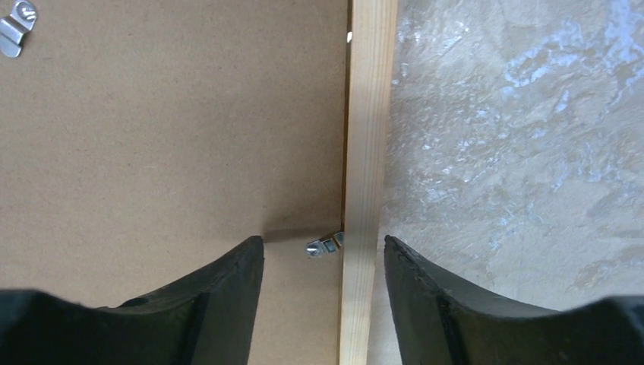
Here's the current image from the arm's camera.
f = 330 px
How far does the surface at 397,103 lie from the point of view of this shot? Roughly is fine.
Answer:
The depth is 138 millimetres.
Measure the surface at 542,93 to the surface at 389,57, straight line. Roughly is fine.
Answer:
Just about 68 millimetres.
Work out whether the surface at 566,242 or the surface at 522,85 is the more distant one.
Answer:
The surface at 566,242 is more distant.
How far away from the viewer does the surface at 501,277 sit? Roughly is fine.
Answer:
174 millimetres or so.
